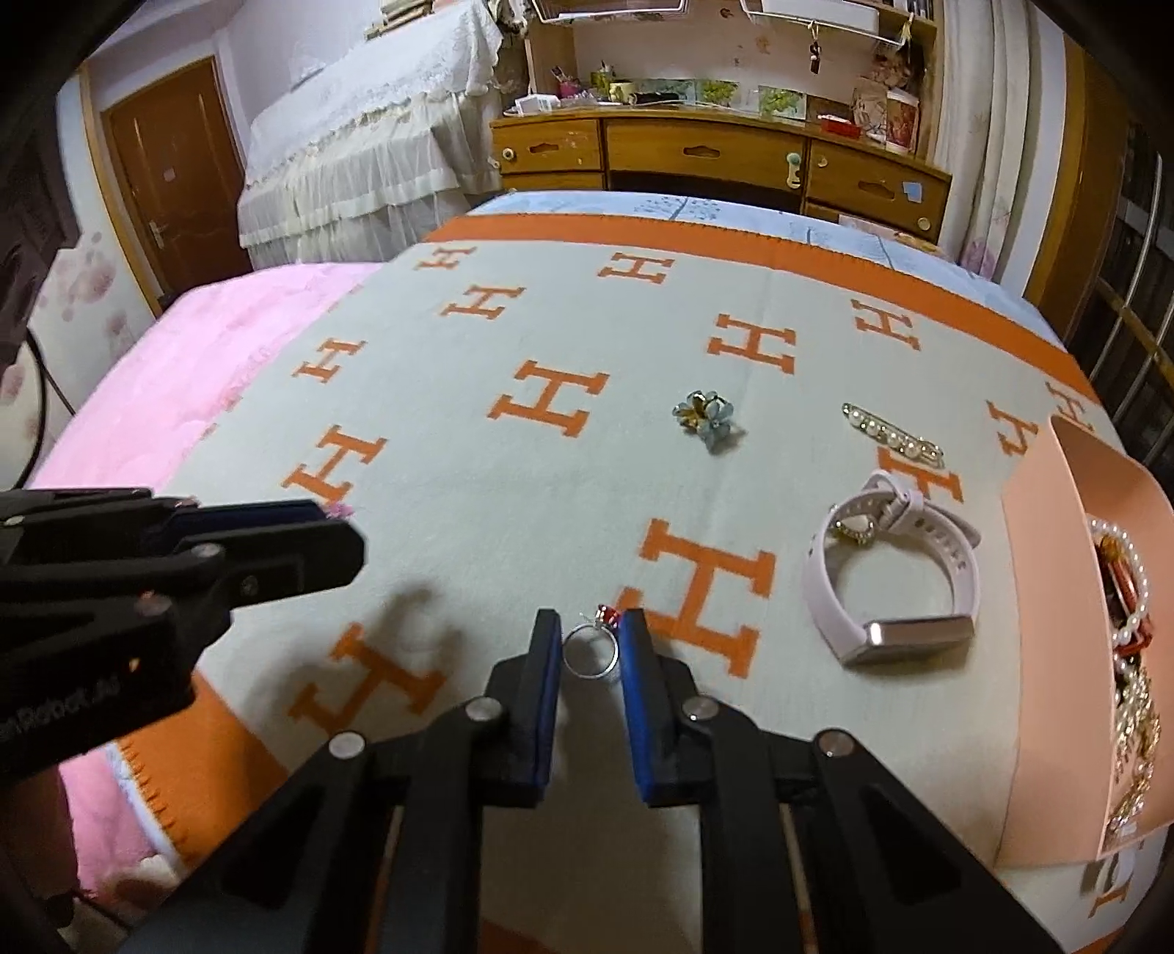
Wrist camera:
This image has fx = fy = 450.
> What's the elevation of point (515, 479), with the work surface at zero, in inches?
0.0 inches
